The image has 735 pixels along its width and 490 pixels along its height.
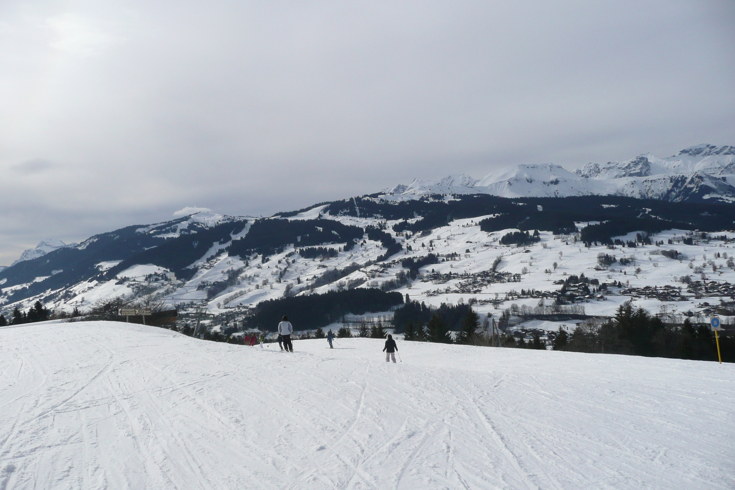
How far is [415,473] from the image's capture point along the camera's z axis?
230 inches

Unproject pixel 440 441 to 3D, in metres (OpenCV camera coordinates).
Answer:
(1.37, 3.70, 7.13)

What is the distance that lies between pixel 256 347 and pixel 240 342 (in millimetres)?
47447

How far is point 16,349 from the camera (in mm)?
16641

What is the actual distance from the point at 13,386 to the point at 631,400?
16.6 metres

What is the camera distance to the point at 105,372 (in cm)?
1239

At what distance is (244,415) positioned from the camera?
8.36m

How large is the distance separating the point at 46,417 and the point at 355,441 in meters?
6.47

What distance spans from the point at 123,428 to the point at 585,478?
827 centimetres

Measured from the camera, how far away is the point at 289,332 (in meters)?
21.0

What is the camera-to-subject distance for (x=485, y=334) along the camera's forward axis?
62.8 metres

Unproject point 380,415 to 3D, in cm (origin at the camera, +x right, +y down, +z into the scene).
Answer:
(30, 387, 859)

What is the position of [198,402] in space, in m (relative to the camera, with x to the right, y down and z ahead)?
(-4.11, 3.83, 9.18)

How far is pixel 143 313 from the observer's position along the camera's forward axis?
51344mm

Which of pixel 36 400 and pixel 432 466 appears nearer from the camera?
pixel 432 466

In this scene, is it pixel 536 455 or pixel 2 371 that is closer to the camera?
pixel 536 455

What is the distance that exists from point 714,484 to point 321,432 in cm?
632

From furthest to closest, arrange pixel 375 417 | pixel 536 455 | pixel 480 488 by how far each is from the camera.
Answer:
pixel 375 417 > pixel 536 455 > pixel 480 488

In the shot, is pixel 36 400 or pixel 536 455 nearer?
pixel 536 455

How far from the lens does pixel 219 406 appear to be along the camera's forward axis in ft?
29.3

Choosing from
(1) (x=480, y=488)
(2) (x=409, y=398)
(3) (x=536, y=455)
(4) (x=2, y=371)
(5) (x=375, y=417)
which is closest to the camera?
(1) (x=480, y=488)

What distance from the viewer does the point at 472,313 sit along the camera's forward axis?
57.4m

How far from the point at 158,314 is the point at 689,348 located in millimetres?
66598
